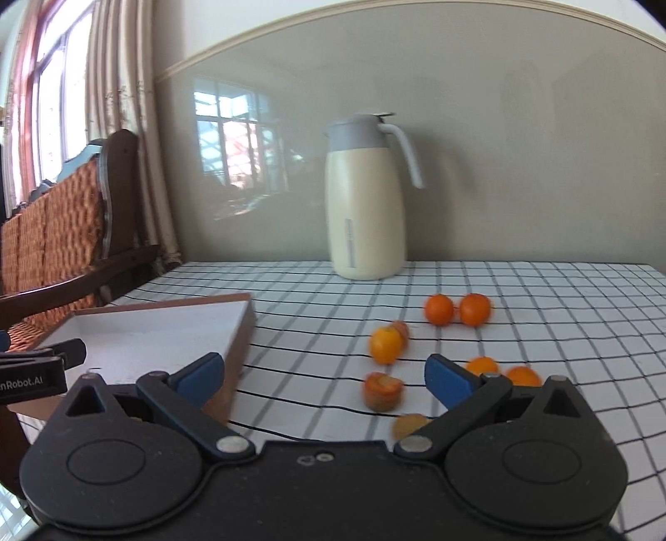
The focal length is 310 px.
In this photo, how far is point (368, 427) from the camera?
0.225 m

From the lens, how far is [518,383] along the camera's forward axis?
0.199 m

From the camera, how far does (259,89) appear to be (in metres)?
0.600

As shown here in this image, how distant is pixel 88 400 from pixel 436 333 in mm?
340

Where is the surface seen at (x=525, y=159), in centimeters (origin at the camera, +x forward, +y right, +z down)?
(47.9, 38.4, -24.0)

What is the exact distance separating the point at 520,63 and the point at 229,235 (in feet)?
2.569

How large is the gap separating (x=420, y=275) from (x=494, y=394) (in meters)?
0.460

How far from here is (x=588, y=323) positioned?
292 mm

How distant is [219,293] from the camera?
1.786 ft

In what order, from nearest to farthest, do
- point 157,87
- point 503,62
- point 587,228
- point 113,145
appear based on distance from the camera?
point 503,62, point 587,228, point 113,145, point 157,87

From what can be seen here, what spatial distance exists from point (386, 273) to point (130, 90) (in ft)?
2.777

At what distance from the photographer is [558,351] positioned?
0.262 metres

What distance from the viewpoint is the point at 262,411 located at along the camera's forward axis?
0.254 m

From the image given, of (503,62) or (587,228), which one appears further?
(587,228)

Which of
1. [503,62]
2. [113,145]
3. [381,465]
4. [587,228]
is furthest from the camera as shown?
[113,145]

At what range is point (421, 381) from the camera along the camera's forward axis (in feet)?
0.880

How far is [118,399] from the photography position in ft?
0.239

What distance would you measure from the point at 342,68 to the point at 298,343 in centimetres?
54.5

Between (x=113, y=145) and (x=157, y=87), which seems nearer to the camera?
(x=113, y=145)

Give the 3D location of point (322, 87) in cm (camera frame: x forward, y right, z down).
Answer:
(55.8, -0.9, -41.0)

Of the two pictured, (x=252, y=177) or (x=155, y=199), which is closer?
(x=252, y=177)

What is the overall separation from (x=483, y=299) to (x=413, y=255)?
0.983ft

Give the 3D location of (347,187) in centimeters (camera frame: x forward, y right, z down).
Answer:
(48.0, 3.3, -15.2)
